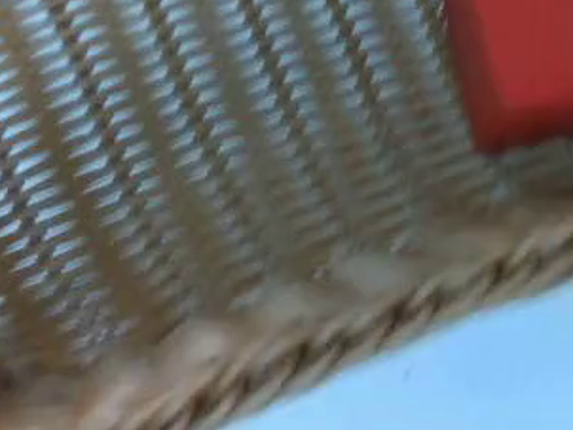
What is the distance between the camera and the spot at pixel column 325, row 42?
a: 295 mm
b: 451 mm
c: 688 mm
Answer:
b: 451 mm
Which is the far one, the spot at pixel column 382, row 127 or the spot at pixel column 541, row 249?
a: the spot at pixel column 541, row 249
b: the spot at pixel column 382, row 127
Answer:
b: the spot at pixel column 382, row 127
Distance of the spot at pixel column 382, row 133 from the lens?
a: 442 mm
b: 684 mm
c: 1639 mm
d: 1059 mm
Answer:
a: 442 mm
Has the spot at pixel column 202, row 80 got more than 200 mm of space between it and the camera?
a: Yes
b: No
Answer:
a: Yes
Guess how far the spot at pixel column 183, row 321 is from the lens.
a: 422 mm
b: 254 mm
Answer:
a: 422 mm
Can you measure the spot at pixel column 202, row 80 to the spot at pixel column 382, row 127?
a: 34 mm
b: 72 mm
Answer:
b: 72 mm
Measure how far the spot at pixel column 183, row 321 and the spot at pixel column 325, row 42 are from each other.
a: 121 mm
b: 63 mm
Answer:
a: 121 mm
